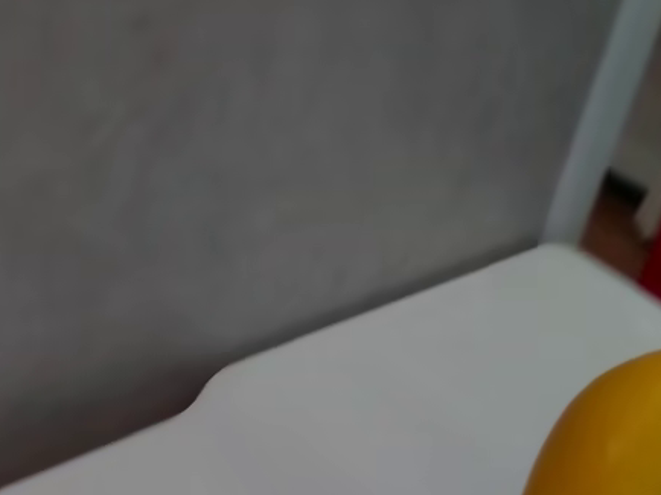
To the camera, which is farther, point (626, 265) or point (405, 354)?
point (626, 265)

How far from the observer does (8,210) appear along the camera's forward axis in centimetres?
47.8

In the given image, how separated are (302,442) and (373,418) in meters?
0.058

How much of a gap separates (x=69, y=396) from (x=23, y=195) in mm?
149

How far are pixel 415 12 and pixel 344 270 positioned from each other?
0.201 m

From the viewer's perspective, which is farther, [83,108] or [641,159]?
[641,159]

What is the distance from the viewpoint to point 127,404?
0.610 m

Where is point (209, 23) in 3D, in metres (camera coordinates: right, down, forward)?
(-0.064, -0.120, 0.497)

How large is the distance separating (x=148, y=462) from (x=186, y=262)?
12.0 cm

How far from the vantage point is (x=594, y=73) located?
80.6 cm

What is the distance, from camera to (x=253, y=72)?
0.536 metres

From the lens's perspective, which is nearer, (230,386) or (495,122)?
(230,386)

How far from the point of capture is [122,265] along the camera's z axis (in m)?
0.546

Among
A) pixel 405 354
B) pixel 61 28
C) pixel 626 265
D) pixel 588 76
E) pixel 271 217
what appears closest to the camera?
pixel 61 28

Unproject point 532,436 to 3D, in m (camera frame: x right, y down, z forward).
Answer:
(0.138, 0.130, 0.636)

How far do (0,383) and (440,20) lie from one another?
0.357m

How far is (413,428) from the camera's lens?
2.037 ft

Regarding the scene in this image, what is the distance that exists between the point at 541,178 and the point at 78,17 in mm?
498

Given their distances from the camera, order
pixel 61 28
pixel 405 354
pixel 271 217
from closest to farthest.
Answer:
1. pixel 61 28
2. pixel 271 217
3. pixel 405 354

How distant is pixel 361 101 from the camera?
61.1 cm

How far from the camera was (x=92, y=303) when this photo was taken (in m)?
0.547

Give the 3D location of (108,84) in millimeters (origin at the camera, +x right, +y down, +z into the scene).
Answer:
(-112, -83, 477)

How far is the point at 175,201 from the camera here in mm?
548
